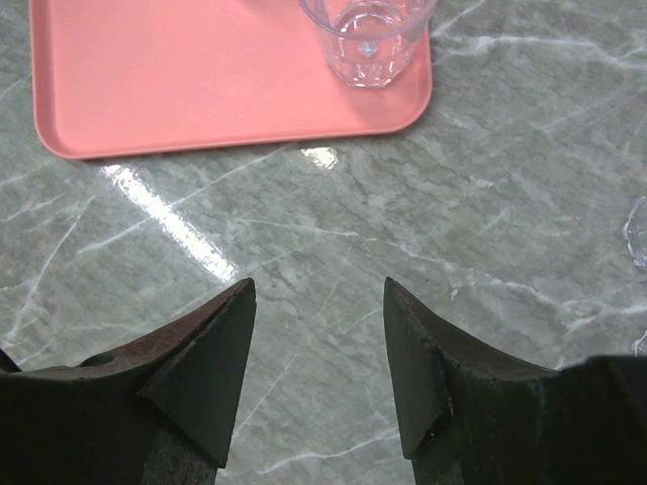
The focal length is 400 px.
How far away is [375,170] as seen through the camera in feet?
0.980

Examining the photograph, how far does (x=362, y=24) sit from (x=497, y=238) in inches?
7.45

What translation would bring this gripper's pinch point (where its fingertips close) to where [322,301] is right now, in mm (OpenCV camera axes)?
(-1, 28, 151)

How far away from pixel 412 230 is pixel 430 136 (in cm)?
7.1

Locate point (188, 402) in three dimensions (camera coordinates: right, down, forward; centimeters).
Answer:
(-3.0, 3.4, 8.3)

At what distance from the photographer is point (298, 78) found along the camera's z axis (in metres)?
0.302

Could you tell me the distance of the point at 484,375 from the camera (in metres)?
0.060

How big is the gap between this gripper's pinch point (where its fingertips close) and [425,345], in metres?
0.069

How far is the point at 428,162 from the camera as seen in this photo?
295mm

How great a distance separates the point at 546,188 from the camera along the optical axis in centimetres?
28.8

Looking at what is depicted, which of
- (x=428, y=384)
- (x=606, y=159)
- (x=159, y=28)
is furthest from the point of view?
(x=159, y=28)

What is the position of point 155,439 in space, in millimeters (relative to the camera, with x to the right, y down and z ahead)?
(-30, 34, 68)

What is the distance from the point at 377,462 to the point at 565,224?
223 mm

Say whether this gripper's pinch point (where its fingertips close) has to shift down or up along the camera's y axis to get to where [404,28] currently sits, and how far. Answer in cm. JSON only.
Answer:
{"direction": "up", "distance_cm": 13.1}

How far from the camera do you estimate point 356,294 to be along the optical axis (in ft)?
0.980

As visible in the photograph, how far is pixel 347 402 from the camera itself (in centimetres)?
29.8

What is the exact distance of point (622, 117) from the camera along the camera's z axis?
28.4 cm

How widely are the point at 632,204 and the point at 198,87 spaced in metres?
0.334

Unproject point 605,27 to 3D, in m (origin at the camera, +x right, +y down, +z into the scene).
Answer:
(0.198, -0.154, 0.285)

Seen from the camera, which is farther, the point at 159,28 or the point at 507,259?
the point at 159,28

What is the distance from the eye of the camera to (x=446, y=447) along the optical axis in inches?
2.58

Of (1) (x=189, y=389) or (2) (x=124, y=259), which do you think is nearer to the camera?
(1) (x=189, y=389)

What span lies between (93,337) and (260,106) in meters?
0.227

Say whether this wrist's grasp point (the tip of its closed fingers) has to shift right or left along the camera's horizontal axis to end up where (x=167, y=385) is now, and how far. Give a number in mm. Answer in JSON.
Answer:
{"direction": "left", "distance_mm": 25}

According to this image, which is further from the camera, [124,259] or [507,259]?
[124,259]

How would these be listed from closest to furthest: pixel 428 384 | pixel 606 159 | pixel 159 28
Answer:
pixel 428 384 < pixel 606 159 < pixel 159 28

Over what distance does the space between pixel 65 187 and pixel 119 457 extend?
327 mm
